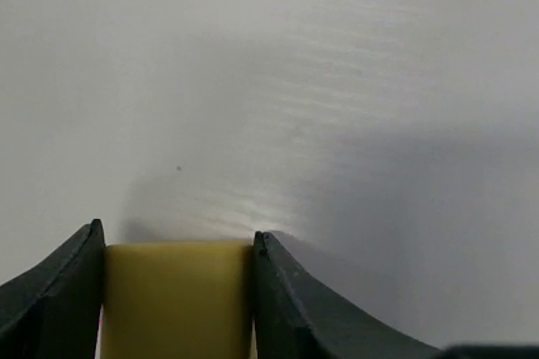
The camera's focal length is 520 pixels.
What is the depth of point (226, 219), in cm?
16.3
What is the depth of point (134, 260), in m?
0.133
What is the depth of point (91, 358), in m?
0.125
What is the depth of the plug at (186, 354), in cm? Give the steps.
True span ≈ 3.8 cm
Opposite edges: (100, 354), (250, 354)
Span in the image = 250 − 100 = 150 px
Depth = focal length × true span / span in the image = 520 × 3.8 / 150 = 13.2 cm
